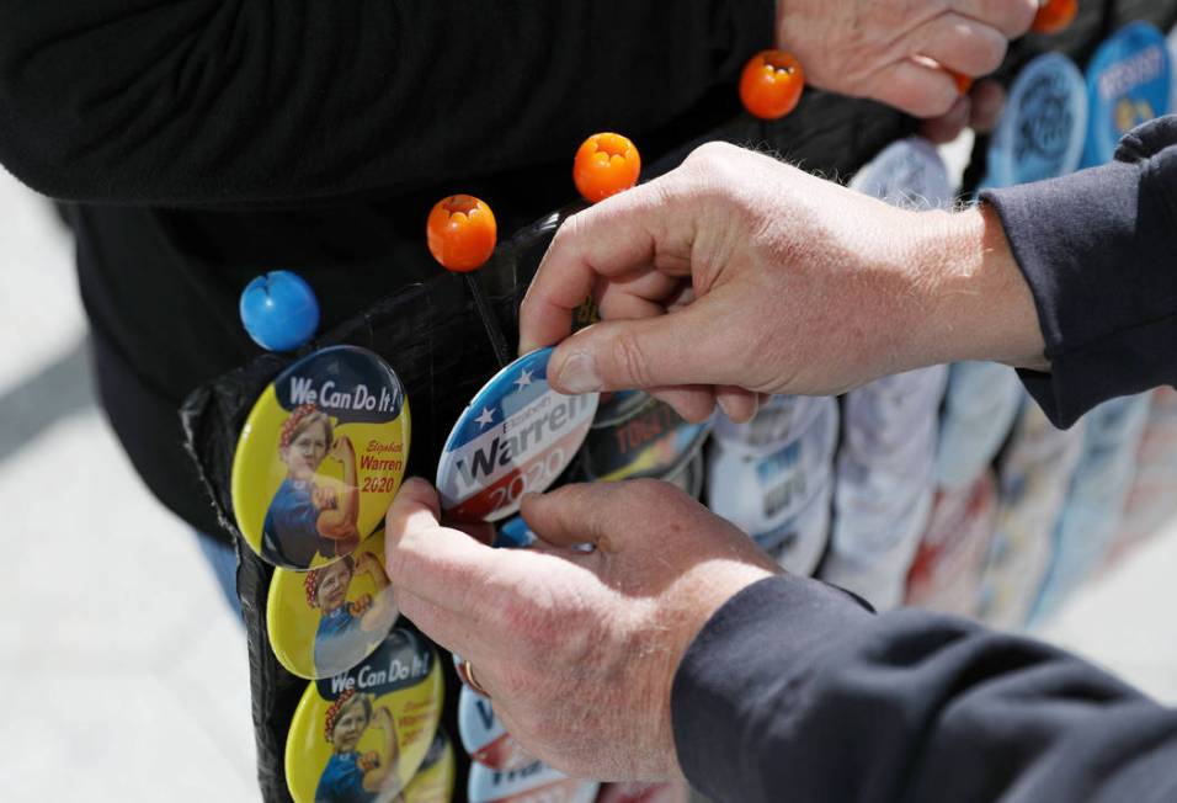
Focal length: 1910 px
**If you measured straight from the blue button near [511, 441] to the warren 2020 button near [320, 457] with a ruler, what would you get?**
Approx. 7.4 centimetres

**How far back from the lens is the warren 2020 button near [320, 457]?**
Approx. 61.0 centimetres

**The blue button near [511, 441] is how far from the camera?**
Approx. 65.5 centimetres

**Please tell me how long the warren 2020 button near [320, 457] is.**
Approx. 7.4 centimetres

